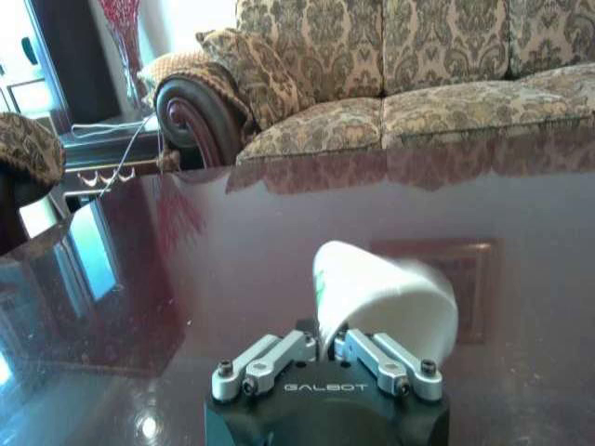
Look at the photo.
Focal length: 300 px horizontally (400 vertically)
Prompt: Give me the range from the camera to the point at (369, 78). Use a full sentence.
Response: The point at (369, 78) has a depth from the camera of 1.443 m.

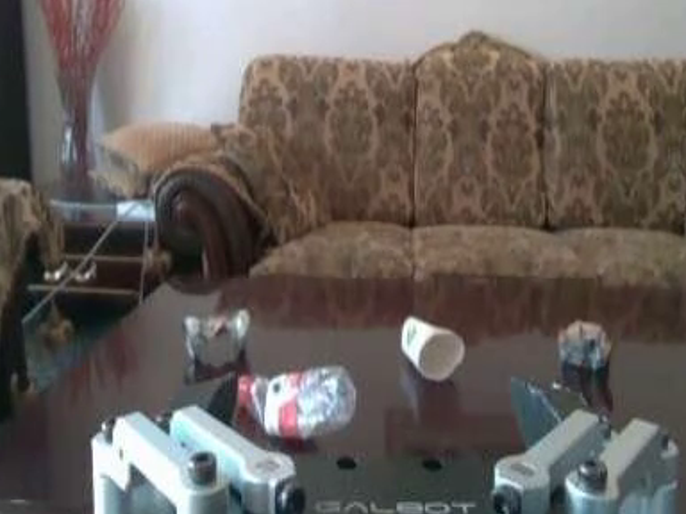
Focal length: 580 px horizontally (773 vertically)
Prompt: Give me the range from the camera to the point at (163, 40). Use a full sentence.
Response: The point at (163, 40) has a depth from the camera of 2.710 m.

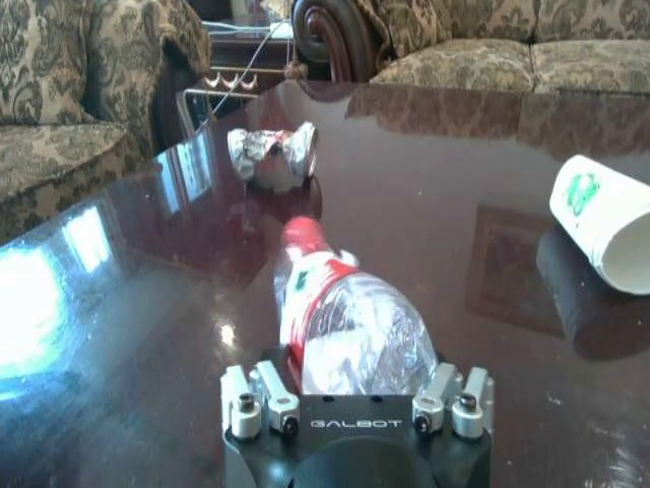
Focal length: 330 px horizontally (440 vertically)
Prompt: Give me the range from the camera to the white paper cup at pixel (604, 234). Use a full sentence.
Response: The white paper cup at pixel (604, 234) has a depth from the camera of 0.263 m.

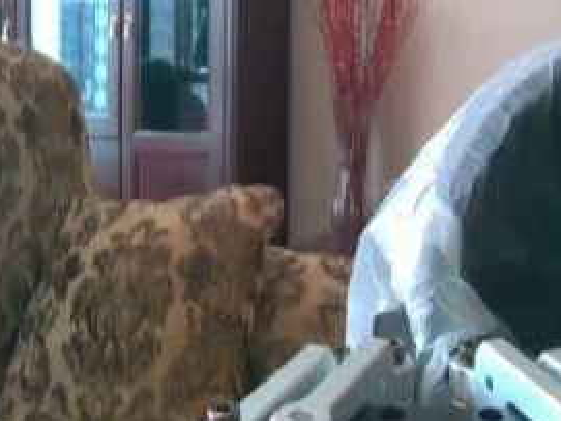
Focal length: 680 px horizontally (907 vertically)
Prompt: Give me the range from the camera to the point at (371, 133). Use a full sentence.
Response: The point at (371, 133) has a depth from the camera of 2.521 m.

